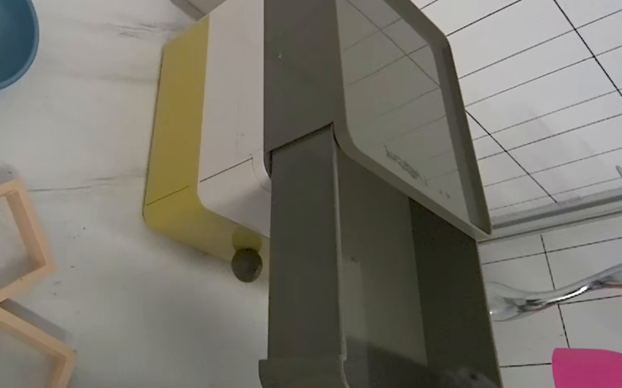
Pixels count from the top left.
nearer to lens (the spot at pixel (124, 56) / the spot at pixel (482, 386))	the spot at pixel (482, 386)
the spot at pixel (249, 222) depth from viewpoint	18.3 inches
camera range gap the spot at pixel (541, 73) over the spot at pixel (67, 239)	13.7 inches
depth of the spot at pixel (349, 11)	16.3 inches
depth of the spot at pixel (199, 378)	19.3 inches
